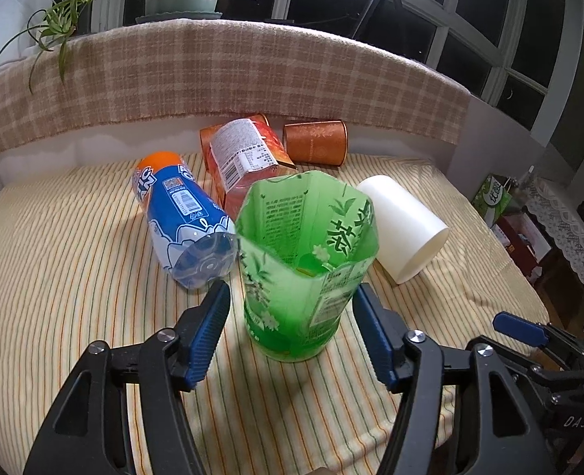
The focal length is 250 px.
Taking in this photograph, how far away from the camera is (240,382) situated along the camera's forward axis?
152 millimetres

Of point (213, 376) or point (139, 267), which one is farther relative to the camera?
point (139, 267)

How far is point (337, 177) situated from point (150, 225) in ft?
0.870

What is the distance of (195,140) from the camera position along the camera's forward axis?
0.318 metres

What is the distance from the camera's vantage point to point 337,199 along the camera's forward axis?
0.412ft

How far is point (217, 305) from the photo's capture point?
100 millimetres

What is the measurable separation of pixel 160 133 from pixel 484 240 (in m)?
0.527

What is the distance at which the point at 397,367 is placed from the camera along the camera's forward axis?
68 millimetres

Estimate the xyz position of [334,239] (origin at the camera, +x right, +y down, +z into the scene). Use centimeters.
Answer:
(2.3, 0.1, 13.6)

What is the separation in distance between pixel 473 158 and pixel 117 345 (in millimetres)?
792

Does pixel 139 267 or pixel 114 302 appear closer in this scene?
pixel 114 302

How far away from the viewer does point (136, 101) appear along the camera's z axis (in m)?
0.242

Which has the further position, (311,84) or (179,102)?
(311,84)

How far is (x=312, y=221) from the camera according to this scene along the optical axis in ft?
0.453

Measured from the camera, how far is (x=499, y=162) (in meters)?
0.581

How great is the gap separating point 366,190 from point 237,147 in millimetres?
131

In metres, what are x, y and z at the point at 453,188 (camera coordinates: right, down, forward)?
(0.322, -0.093, 0.416)

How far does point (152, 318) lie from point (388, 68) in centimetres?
43.5

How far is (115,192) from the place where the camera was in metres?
0.250

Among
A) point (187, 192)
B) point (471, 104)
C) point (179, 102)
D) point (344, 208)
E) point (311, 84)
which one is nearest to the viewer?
point (344, 208)

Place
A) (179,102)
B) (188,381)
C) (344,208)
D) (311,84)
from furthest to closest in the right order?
1. (311,84)
2. (179,102)
3. (344,208)
4. (188,381)

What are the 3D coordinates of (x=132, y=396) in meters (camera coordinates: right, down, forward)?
(-0.109, 0.113, 0.122)

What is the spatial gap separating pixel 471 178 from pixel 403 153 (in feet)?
1.128
